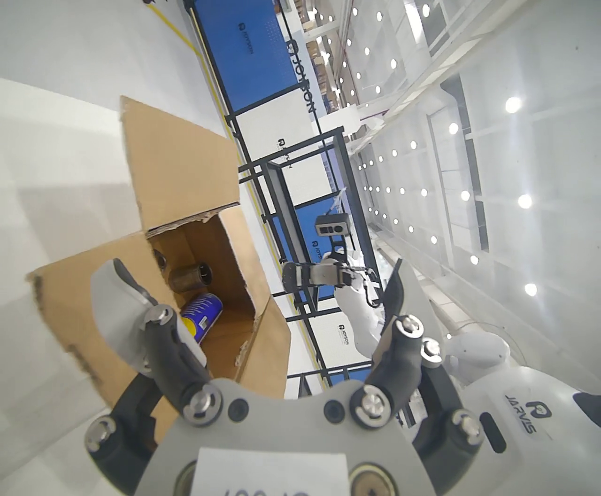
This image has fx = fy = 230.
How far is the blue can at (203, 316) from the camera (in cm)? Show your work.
Physical size ≈ 6.1 cm
Edges: (186, 304), (213, 324)
Size in the image = sqrt((213 - 186)^2 + (324 - 304)^2) = 34 px
Depth = focal length * physical size / size in the image = 230 * 6.1 / 34 = 41.3 cm
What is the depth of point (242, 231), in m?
0.483
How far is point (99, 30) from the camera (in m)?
1.201
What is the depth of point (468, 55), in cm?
342.4
